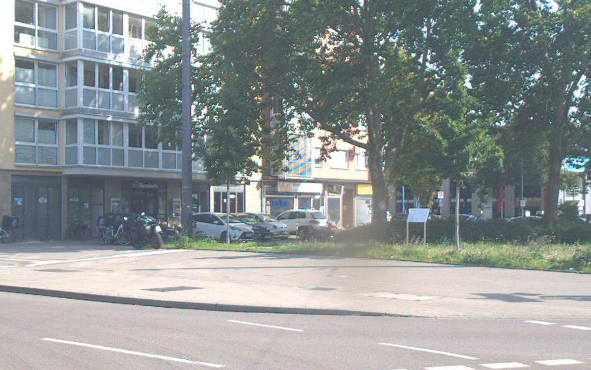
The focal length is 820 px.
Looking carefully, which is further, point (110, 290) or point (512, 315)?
point (110, 290)

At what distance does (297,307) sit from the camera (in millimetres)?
11673

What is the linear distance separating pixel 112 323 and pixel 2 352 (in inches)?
80.9

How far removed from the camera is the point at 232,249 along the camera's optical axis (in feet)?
77.7

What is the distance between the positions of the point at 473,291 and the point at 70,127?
3033 centimetres

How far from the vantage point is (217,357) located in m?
7.42

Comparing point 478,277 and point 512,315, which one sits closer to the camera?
point 512,315

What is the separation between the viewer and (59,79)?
40.7m

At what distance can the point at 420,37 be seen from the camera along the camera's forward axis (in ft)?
122

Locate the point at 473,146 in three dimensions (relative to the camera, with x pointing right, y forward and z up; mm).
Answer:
(5374, 25161, 1098)

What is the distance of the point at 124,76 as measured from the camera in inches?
1663

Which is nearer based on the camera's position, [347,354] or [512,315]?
[347,354]

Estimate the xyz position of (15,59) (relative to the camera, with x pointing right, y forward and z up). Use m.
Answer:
(-13.27, 38.61, 5.63)

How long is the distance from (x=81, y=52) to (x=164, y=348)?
3444 cm

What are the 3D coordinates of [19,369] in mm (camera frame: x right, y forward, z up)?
(-2280, 6649, -1446)

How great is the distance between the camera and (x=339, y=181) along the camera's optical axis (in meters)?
58.1

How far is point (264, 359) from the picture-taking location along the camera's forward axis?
731cm

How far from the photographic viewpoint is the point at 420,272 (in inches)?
692

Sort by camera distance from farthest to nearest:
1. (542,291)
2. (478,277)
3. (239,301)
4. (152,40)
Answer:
(152,40), (478,277), (542,291), (239,301)

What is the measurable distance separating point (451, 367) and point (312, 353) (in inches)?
52.0

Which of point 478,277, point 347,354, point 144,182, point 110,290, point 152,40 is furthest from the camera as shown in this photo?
point 144,182

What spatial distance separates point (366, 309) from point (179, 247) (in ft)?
46.8

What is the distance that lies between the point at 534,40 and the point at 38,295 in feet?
112
